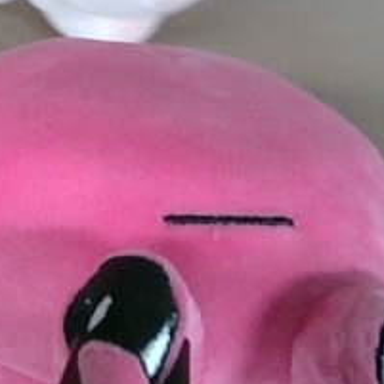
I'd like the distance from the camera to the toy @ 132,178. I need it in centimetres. 19.1cm
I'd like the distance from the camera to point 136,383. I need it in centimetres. 13.5cm
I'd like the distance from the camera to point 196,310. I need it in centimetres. 17.1cm
